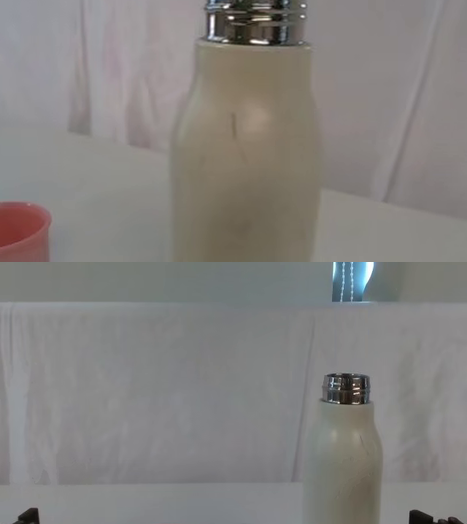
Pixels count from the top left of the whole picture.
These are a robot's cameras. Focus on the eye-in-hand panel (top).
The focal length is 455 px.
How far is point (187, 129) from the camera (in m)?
0.177
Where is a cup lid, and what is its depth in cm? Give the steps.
Location: (255, 13)
Edge pixels: (206, 11), (305, 15)
Apparent size = sqrt((305 - 206)**2 + (15 - 11)**2) = 99 px
Physical size ~ 3.7 cm
Depth = focal length * physical size / apparent size = 455 * 3.7 / 99 = 17.0 cm
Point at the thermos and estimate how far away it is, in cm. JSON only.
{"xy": [246, 200], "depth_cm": 17.2}
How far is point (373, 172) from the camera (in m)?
0.582
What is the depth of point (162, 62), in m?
0.690
